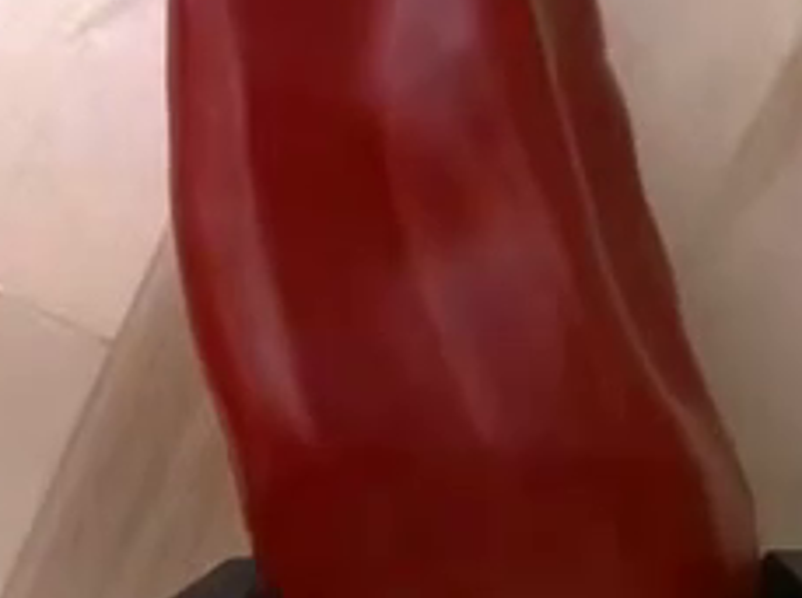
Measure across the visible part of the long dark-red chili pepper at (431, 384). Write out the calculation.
Physical size: about 3.6 cm
Opposite edges: (229, 443), (676, 314)
Apparent size = sqrt((676 - 229)^2 + (443 - 314)^2) = 465 px
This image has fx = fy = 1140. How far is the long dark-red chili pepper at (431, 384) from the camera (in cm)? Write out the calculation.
Distance from the camera = focal length * physical size / apparent size = 1140 * 3.6 / 465 = 8.8 cm
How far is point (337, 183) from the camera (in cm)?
7.9
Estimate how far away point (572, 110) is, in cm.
8.1
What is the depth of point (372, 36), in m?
0.08
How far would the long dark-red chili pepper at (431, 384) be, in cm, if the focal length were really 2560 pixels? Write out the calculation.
Distance from the camera = focal length * physical size / apparent size = 2560 * 3.6 / 465 = 19.8 cm
